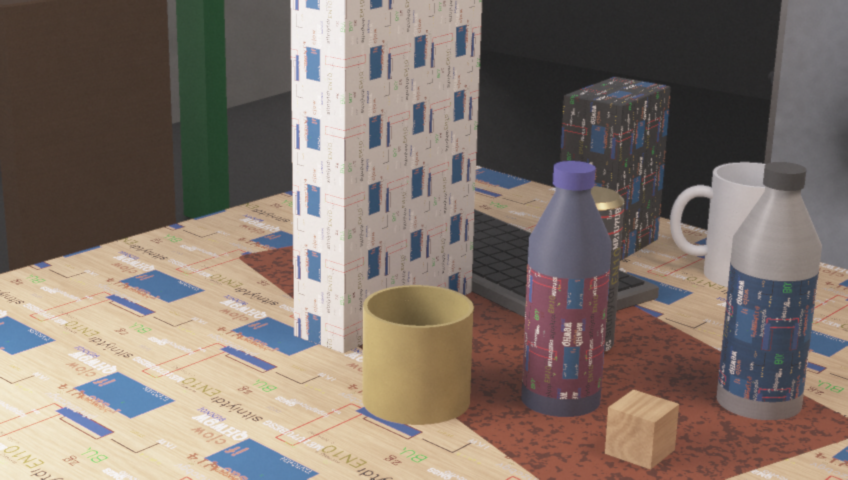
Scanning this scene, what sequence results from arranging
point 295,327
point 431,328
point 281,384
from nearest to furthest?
point 431,328
point 281,384
point 295,327

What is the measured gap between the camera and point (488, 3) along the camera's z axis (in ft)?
17.595

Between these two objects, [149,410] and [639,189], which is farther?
[639,189]

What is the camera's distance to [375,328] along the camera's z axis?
1.045 meters

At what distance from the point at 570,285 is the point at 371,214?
200mm

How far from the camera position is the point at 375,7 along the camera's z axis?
110.3 centimetres

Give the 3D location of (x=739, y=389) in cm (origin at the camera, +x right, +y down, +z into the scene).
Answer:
(23.8, 11.3, 107.7)

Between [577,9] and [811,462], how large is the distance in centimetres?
425.4

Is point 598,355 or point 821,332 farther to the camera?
point 821,332

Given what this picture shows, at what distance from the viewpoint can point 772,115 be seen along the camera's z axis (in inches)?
95.91

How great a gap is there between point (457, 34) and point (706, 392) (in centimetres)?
35.8

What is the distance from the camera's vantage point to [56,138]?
8.899 feet

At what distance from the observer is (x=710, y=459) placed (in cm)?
101.6

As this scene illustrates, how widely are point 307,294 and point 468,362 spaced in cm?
17.8

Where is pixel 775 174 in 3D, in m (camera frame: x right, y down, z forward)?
(0.254, -0.047, 1.032)

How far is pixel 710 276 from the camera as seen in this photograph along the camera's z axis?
4.416 feet

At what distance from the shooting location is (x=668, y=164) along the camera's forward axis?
13.324ft
